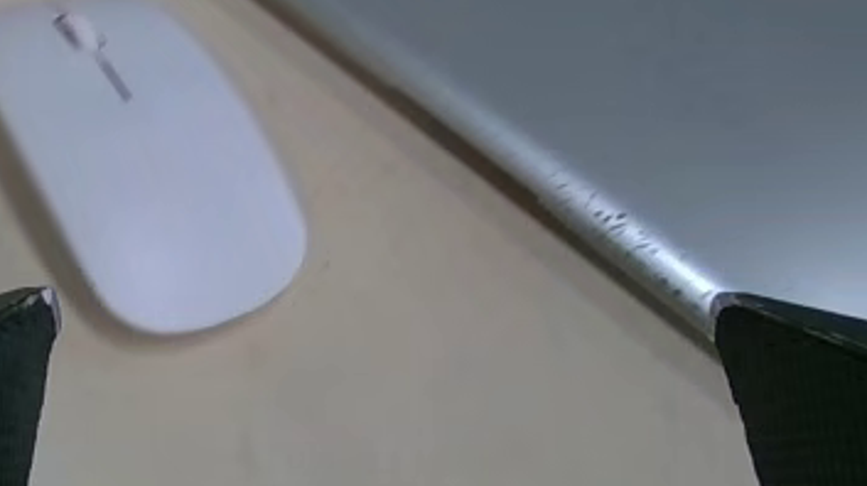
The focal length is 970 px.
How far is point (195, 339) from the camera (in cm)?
19.3
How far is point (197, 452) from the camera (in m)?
0.18
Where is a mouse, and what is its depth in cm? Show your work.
Position in the image: (136, 163)
Edge pixels: (45, 206), (242, 99)
Apparent span = √((242 − 45)² + (206 − 99)²) = 224 px
Real span ≈ 5.2 cm
Depth = focal length × real span / apparent span = 970 × 5.2 / 224 = 22.5 cm
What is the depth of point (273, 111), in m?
0.23
